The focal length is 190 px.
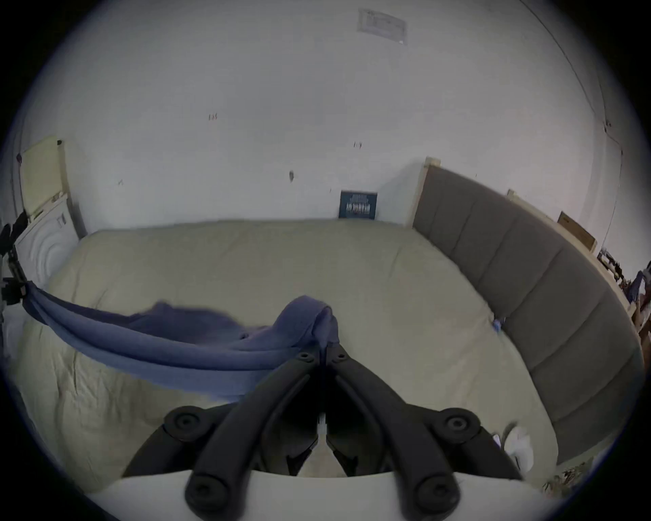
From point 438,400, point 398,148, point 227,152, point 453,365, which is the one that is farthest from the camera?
point 398,148

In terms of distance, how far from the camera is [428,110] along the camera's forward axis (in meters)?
0.62

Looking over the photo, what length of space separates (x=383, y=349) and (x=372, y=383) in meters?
0.31

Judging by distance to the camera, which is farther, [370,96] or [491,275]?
[370,96]

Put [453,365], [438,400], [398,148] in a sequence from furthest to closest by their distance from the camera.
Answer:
1. [398,148]
2. [453,365]
3. [438,400]

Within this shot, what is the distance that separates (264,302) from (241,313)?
60 mm

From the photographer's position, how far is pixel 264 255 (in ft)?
1.87

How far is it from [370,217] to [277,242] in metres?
0.49

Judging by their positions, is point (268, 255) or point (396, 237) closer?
point (268, 255)

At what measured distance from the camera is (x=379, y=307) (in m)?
0.43

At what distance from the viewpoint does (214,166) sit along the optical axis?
2.215 feet

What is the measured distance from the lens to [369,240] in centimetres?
68.9

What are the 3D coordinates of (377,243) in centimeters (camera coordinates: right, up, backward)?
(18.7, 6.3, -67.1)

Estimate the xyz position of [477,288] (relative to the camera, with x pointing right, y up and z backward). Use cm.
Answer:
(44.6, -8.2, -44.8)

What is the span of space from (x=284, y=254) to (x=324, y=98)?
630 mm

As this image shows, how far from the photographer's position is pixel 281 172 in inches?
29.33

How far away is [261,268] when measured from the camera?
519 mm

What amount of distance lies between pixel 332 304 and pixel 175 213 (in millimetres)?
886

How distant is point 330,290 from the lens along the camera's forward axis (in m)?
0.47

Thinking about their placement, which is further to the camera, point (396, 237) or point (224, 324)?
point (396, 237)

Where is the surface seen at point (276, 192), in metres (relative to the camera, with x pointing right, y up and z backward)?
(-0.213, 0.299, -0.792)

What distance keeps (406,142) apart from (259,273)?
814mm

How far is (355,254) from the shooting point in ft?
1.98
